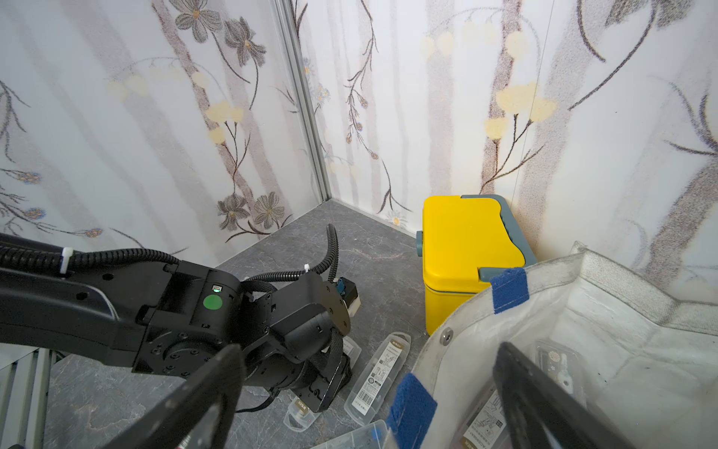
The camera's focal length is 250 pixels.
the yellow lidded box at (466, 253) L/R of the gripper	right
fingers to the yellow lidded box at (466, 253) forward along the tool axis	267 mm
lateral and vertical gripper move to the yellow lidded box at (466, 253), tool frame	156 mm to the right; 132 mm down
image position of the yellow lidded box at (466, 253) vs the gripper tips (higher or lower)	higher
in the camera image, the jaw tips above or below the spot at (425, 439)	above
